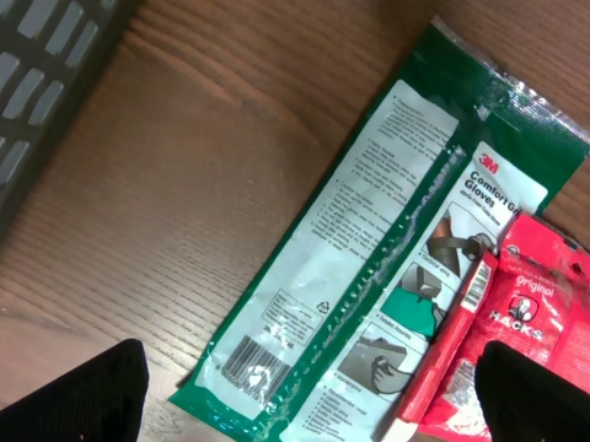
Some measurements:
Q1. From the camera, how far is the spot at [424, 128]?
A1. 0.260 meters

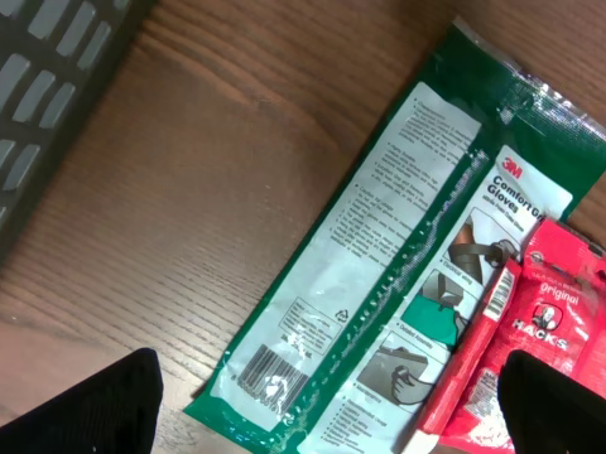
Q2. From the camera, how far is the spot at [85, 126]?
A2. 0.269 meters

